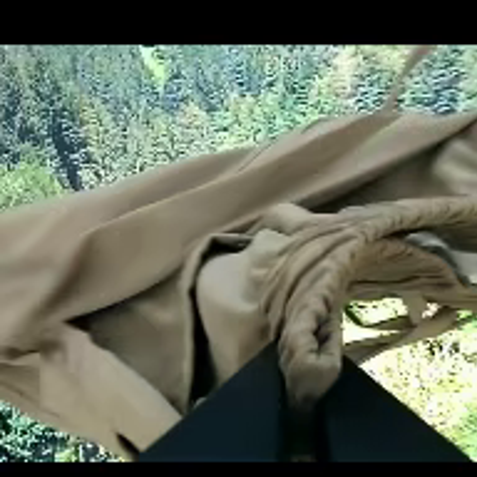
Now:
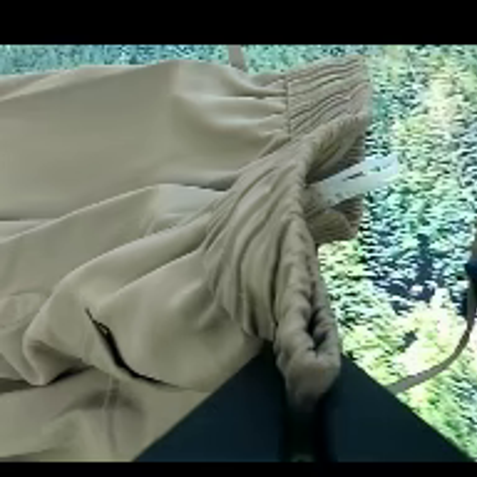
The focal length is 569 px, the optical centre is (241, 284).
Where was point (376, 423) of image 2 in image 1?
on the gripper
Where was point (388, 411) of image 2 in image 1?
on the gripper
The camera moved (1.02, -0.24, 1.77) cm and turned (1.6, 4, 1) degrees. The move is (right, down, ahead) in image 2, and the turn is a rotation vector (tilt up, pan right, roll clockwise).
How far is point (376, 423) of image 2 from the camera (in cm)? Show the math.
In image 1: it moves with the camera, so can't triangulate
Depth ~ 11.2 cm
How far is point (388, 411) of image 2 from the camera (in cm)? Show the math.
In image 1: it moves with the camera, so can't triangulate
Depth ~ 11.7 cm
